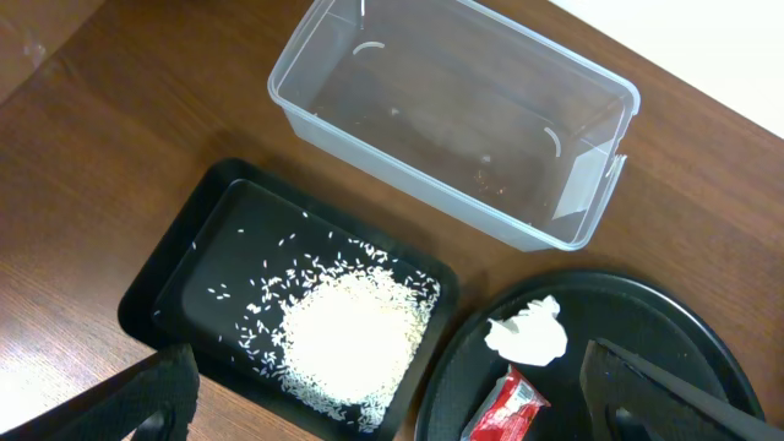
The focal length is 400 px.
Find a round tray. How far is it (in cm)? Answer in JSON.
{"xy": [616, 310], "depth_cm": 43.2}
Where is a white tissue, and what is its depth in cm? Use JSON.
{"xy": [527, 338], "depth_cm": 38.1}
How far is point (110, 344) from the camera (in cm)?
37.5
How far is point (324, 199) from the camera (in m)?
0.429
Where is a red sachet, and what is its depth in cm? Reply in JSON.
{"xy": [499, 423], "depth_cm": 38.3}
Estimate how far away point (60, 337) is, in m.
0.372
